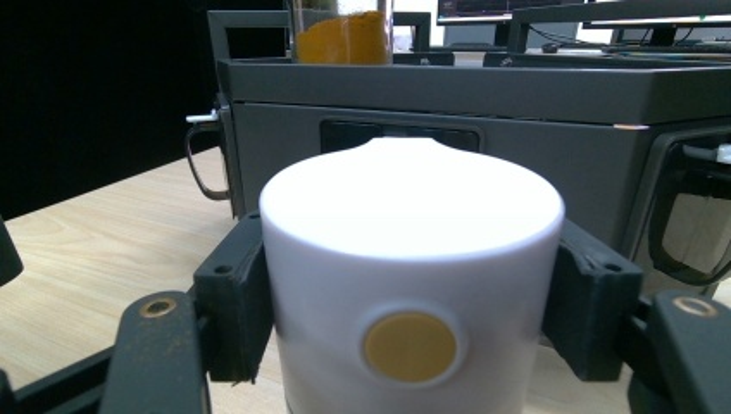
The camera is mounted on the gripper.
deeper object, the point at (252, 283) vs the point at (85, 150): The point at (85, 150).
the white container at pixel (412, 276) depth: 2.3 inches.
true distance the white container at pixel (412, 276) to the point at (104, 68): 59.0 inches.
